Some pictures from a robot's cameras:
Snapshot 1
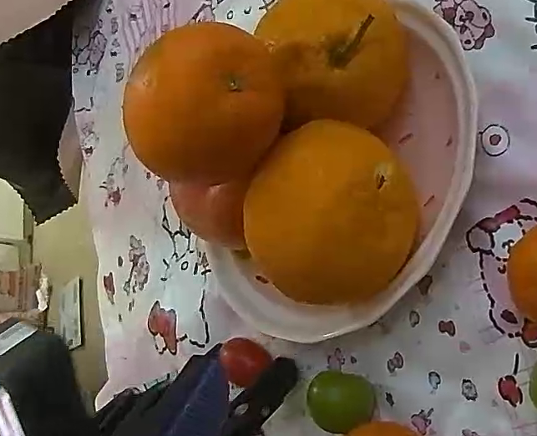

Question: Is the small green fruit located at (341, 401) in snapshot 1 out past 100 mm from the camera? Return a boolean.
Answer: True

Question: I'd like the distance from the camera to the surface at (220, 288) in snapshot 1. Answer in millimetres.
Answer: 315

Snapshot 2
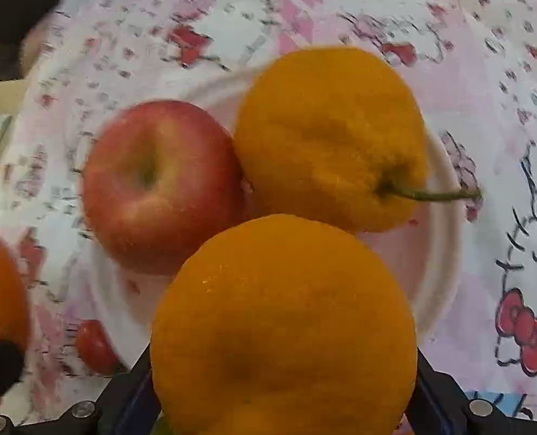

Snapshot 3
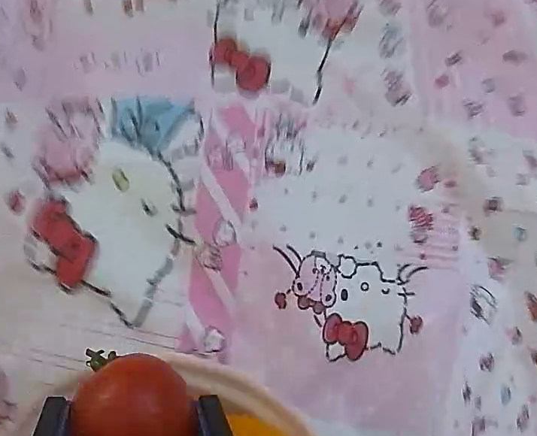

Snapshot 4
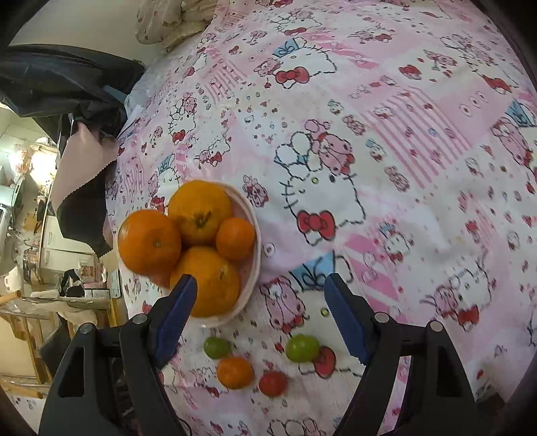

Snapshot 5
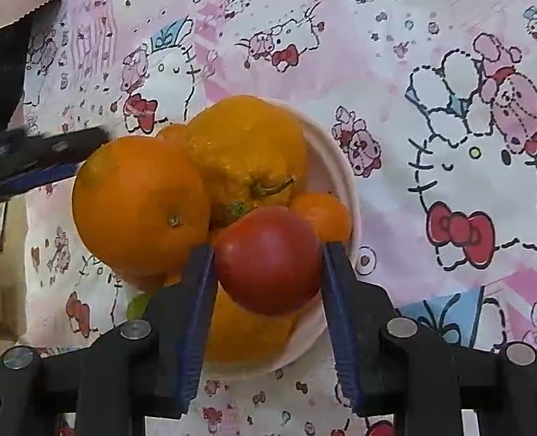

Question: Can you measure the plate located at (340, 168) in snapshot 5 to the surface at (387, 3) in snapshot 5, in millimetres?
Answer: 133

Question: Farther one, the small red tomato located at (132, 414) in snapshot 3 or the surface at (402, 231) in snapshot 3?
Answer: surface at (402, 231) in snapshot 3

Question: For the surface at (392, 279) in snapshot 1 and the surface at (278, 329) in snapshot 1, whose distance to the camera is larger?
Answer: surface at (278, 329) in snapshot 1

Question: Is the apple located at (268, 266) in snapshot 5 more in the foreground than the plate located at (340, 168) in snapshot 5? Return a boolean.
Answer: True

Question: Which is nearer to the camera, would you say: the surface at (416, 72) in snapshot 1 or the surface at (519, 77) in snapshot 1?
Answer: surface at (519, 77) in snapshot 1

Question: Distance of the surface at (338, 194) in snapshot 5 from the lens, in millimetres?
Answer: 239

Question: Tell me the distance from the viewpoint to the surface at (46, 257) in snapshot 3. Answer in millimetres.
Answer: 244

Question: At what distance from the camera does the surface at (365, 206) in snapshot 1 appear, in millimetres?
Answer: 206

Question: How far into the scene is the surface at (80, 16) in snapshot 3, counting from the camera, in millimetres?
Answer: 298

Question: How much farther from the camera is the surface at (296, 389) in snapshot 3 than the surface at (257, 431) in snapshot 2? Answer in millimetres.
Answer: 151

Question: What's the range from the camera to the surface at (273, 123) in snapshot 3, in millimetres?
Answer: 265

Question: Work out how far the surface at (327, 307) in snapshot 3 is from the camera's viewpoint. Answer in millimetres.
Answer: 227

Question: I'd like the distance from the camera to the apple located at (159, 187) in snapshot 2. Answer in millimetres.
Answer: 132

